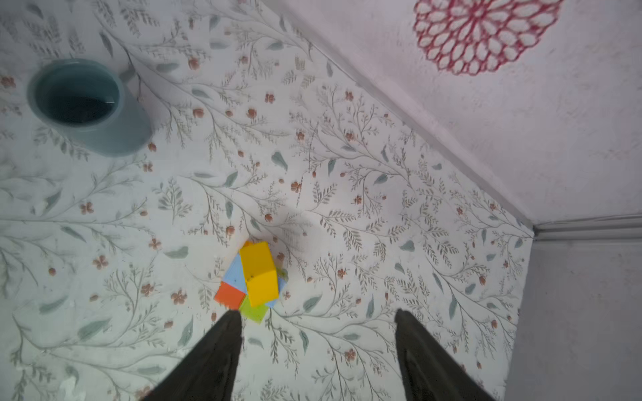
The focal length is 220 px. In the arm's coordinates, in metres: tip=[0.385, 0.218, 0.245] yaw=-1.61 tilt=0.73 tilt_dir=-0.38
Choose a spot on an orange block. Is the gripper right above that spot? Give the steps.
Orange block: at (228, 297)
Spot straight below the gripper: (276, 279)
Gap right in the image ≈ -0.047 m
Gap up in the image ≈ -0.022 m
Image right, in the arm's axes = (cos(yaw), sin(yaw)) = (cos(-1.61), sin(-1.61)) = (-0.039, -0.999)
Image up, in the arm's axes = (-sin(yaw), cos(yaw)) = (0.999, -0.039)
Move = gap right × image right + gap up × image up = -0.047 × (-0.039, -0.999) + (-0.022) × (0.999, -0.039) = (-0.020, 0.048) m
Target = tip + move = (0.385, 0.218) + (-0.020, 0.048) = (0.365, 0.266) m
Length of the move = √((-0.020)² + 0.048²) = 0.052 m
Lined up (within 0.02 m)? 0.052 ≥ 0.02, so no
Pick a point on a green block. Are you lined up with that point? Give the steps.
Green block: at (255, 313)
Spot straight below the gripper: (276, 279)
Gap right in the image ≈ -0.016 m
Gap up in the image ≈ -0.041 m
Image right, in the arm's axes = (cos(yaw), sin(yaw)) = (cos(-1.61), sin(-1.61)) = (-0.039, -0.999)
Image up, in the arm's axes = (-sin(yaw), cos(yaw)) = (0.999, -0.039)
Move = gap right × image right + gap up × image up = -0.016 × (-0.039, -0.999) + (-0.041) × (0.999, -0.039) = (-0.040, 0.018) m
Target = tip + move = (0.385, 0.218) + (-0.040, 0.018) = (0.345, 0.236) m
Length of the move = √((-0.040)² + 0.018²) = 0.044 m
Lined up (within 0.02 m)? 0.044 ≥ 0.02, so no
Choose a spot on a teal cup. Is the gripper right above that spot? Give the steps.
Teal cup: at (79, 96)
Spot straight below the gripper: (276, 279)
Gap right in the image ≈ -0.225 m
Gap up in the image ≈ 0.188 m
Image right, in the arm's axes = (cos(yaw), sin(yaw)) = (cos(-1.61), sin(-1.61)) = (-0.039, -0.999)
Image up, in the arm's axes = (-sin(yaw), cos(yaw)) = (0.999, -0.039)
Move = gap right × image right + gap up × image up = -0.225 × (-0.039, -0.999) + 0.188 × (0.999, -0.039) = (0.197, 0.217) m
Target = tip + move = (0.385, 0.218) + (0.197, 0.217) = (0.582, 0.435) m
Length of the move = √(0.197² + 0.217²) = 0.293 m
Lined up (within 0.02 m)? 0.293 ≥ 0.02, so no
